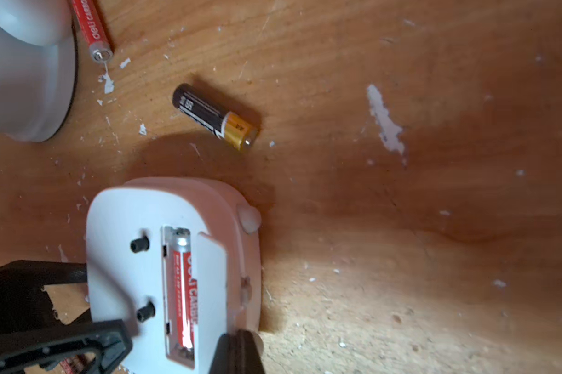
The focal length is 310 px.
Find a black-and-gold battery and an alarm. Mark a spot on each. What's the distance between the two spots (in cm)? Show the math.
Black-and-gold battery: pixel (220, 120), depth ≈ 14.8 cm
Alarm: pixel (0, 39), depth ≈ 18.8 cm
Difference in the image plane ≈ 14.6 cm
Depth difference = 18.8 - 14.8 = 4.0 cm
Distance = √(difference in the image plane² + depth difference²) = √(14.6² + 4.0²) = 15.1 cm
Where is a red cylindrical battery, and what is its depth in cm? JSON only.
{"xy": [83, 5], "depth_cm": 20.1}
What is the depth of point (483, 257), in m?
0.110
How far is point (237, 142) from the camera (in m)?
0.145
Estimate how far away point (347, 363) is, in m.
0.137
